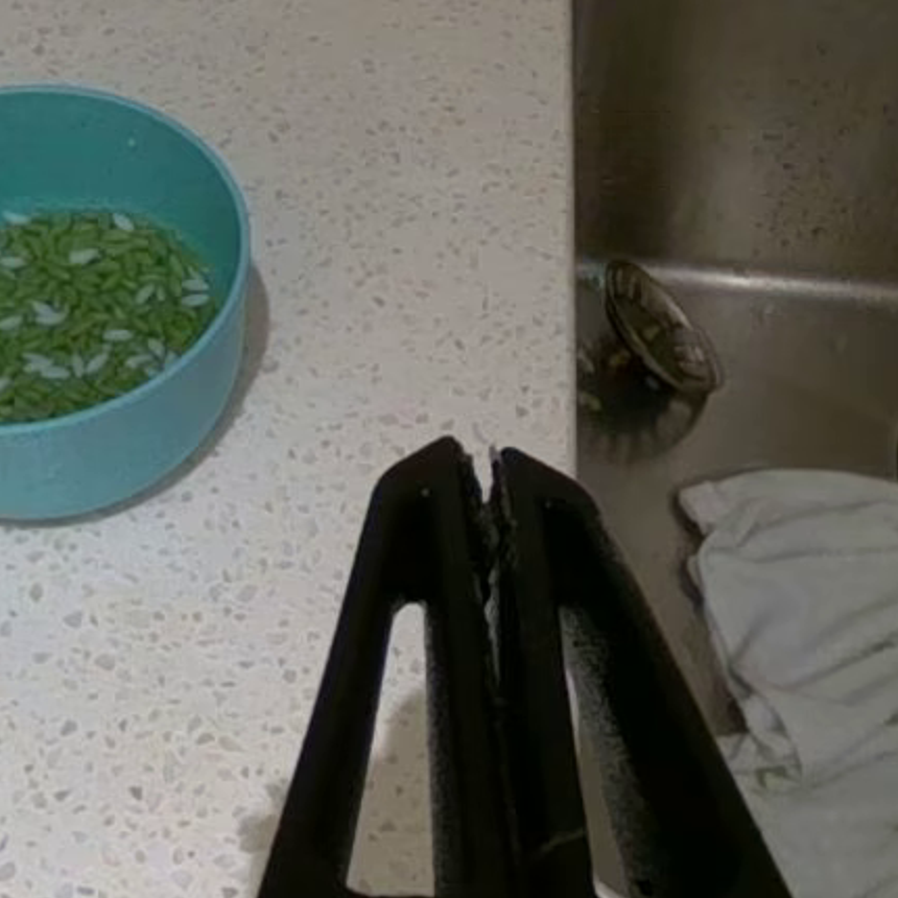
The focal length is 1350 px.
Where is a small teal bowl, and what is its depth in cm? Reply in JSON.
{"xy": [1, 153], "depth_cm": 36.2}
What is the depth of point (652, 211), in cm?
62.9
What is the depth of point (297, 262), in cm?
39.6
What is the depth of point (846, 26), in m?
0.539
